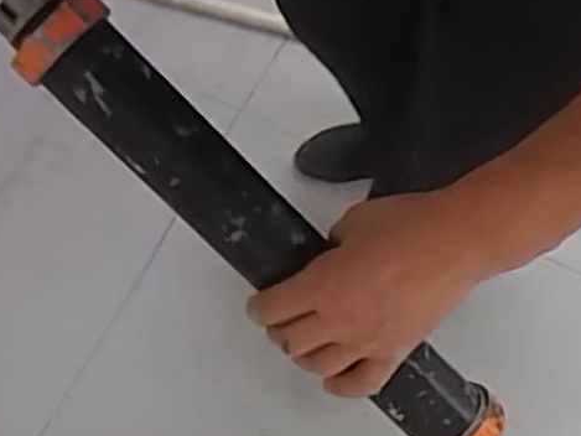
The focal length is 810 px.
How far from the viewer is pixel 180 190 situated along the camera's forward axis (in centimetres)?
46.4

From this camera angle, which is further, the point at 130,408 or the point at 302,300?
the point at 130,408

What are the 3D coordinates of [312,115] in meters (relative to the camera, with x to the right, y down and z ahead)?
(0.035, -0.168, 1.340)

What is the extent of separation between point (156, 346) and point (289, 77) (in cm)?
49.2

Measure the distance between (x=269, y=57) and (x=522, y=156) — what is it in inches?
39.02

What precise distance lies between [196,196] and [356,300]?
10.8cm

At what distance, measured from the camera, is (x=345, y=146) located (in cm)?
127.6

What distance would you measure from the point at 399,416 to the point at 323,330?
0.314 feet

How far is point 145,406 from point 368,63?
1.954 feet

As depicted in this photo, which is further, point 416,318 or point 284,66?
point 284,66

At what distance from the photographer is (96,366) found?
1252 millimetres

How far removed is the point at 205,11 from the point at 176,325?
20.90 inches

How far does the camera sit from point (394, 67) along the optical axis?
94.1 centimetres

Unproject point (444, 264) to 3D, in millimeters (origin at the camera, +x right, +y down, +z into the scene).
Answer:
(82, 25, 438)

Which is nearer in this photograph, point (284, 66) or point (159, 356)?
point (159, 356)

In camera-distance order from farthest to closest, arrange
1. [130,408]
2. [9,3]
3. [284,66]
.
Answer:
[284,66] > [130,408] > [9,3]

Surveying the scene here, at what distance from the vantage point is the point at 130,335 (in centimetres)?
125.3

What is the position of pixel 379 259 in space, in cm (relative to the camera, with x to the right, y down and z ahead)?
(4.7, 2.2, 43.8)

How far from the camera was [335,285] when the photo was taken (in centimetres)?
44.5

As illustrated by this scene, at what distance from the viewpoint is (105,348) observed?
49.70 inches

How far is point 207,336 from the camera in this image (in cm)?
121.7

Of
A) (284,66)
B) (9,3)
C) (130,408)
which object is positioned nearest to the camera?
(9,3)

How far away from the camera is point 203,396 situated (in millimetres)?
1182
